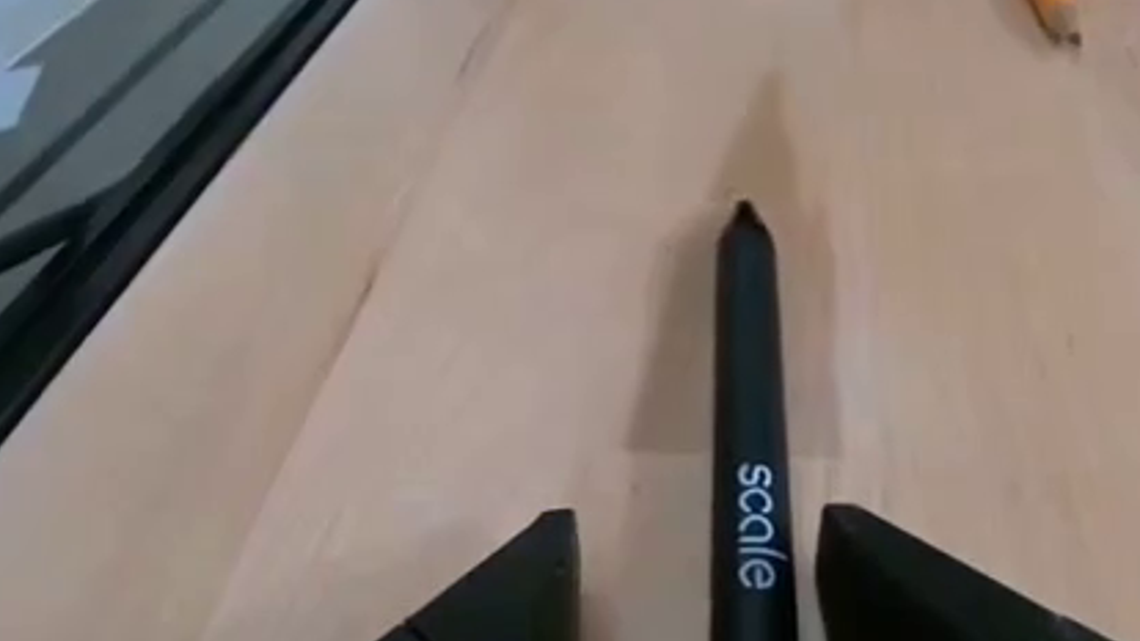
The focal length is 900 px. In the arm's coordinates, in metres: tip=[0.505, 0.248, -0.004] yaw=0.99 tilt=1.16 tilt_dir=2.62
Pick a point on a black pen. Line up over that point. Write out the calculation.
Black pen: pixel (750, 491)
Going straight down, the gripper lands at: (717, 542)
Error right in the image ≈ 0.005 m
Error up in the image ≈ 0.002 m
Image right, in the arm's axes = (cos(yaw), sin(yaw)) = (cos(0.99), sin(0.99)) = (0.549, 0.836)
Image up, in the arm's axes = (-sin(yaw), cos(yaw)) = (-0.836, 0.549)
Move = error right × image right + error up × image up = 0.005 × (0.549, 0.836) + 0.002 × (-0.836, 0.549) = (0.001, 0.005) m
Target = tip + move = (0.505, 0.248) + (0.001, 0.005) = (0.506, 0.253) m
Length of the move = √(0.001² + 0.005²) = 0.005 m
Lined up already (within 0.02 m)? 0.005 < 0.02, so yes
